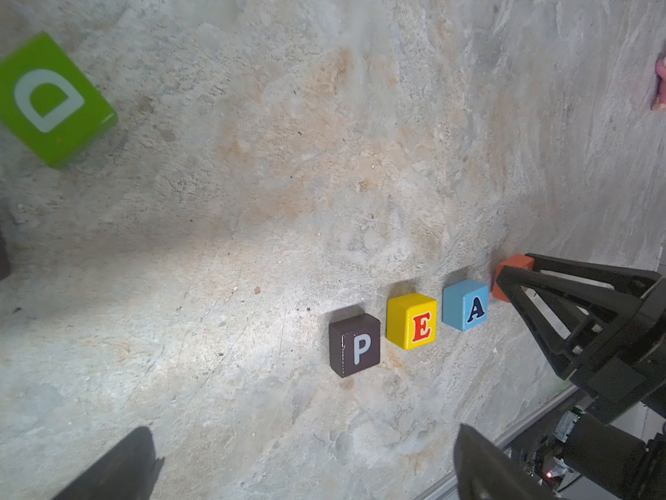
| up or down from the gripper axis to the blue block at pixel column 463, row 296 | Down. |
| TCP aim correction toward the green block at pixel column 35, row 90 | 0.089 meters to the left; 0.088 meters up. |
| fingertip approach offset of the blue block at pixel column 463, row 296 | 0.129 meters. |
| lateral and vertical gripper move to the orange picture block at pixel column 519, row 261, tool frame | 0.181 meters to the right; 0.033 meters down. |
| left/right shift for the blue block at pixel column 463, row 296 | 0.114 meters to the right. |
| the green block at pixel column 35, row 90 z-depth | 0.102 meters. |
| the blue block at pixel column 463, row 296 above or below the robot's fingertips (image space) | Above. |
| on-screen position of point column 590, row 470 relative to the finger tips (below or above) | Below. |
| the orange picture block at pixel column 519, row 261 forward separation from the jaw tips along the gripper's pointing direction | 0.174 meters. |
